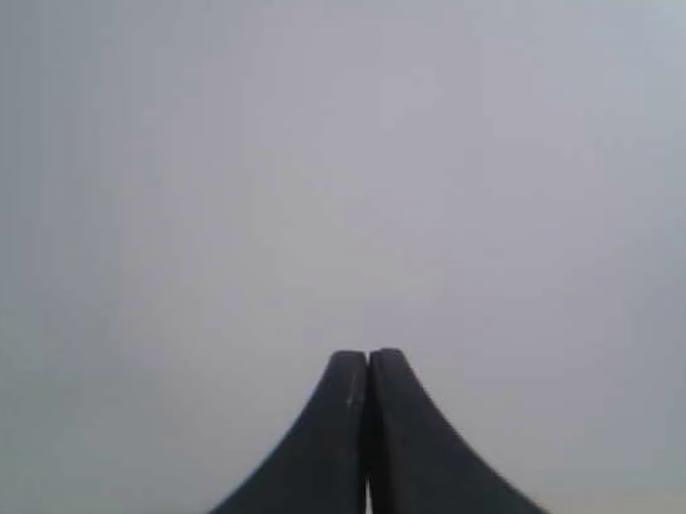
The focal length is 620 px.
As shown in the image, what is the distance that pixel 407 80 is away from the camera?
55.6 centimetres

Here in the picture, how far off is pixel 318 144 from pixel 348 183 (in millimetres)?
46

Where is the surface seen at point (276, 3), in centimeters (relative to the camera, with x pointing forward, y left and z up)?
(54.2, 6.0, 22.6)

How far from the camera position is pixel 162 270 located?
593 millimetres

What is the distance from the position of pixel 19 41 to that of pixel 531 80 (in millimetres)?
460

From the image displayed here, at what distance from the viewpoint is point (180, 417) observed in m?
0.621

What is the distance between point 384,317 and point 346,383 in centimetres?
50.1

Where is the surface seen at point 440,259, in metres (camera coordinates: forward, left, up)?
(0.590, -0.093, -0.002)

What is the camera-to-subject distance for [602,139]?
22.30 inches

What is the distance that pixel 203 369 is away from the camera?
0.612m

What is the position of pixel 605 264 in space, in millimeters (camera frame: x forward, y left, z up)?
(590, -252, -7)

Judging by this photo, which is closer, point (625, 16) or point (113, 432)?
point (625, 16)

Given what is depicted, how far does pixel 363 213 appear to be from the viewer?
58.1 cm

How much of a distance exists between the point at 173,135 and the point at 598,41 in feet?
1.302

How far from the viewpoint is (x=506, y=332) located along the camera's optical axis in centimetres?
60.4

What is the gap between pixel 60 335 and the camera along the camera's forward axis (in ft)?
1.987

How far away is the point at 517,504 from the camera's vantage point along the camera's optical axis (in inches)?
2.69

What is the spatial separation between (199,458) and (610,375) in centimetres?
41.3

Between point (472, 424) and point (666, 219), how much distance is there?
0.895ft
